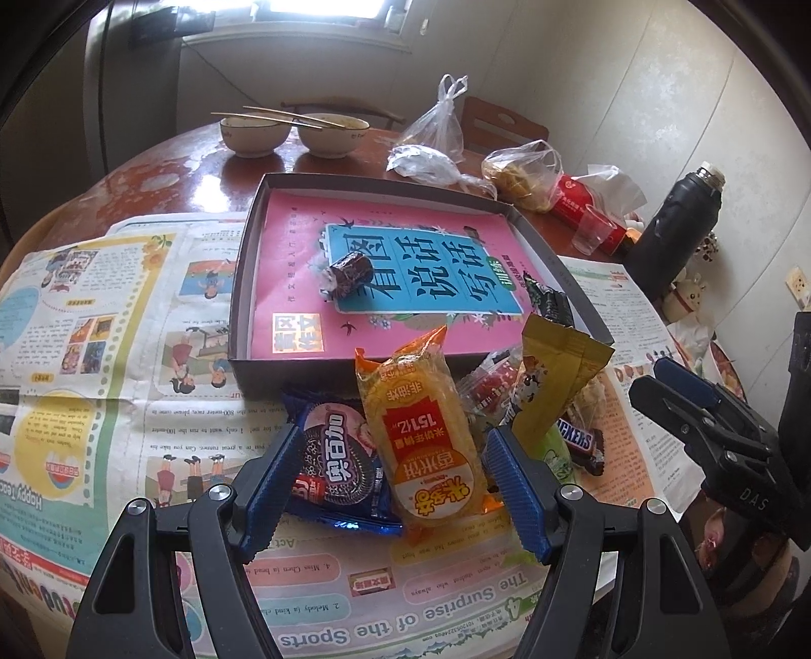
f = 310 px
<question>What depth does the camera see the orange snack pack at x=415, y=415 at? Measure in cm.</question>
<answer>13.5 cm.</answer>
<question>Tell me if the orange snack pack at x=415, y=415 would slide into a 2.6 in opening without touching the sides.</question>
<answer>Yes.</answer>
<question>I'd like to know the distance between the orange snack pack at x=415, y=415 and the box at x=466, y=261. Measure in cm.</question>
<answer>20.4 cm.</answer>
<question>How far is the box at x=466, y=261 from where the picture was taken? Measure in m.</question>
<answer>0.294 m.</answer>
